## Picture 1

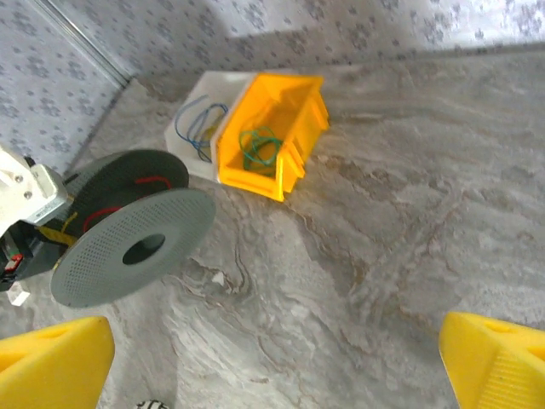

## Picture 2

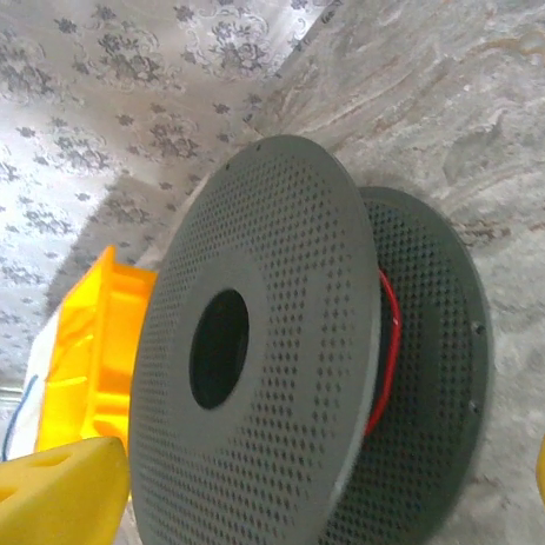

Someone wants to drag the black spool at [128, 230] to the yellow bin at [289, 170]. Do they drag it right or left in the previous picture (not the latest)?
Right.
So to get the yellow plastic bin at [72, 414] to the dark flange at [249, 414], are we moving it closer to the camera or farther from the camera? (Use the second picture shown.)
Closer.
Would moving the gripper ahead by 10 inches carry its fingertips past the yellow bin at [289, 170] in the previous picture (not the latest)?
Nope.
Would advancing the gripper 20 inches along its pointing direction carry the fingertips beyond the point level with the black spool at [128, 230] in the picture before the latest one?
Yep.
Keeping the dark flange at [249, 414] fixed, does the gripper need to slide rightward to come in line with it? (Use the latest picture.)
Nope.
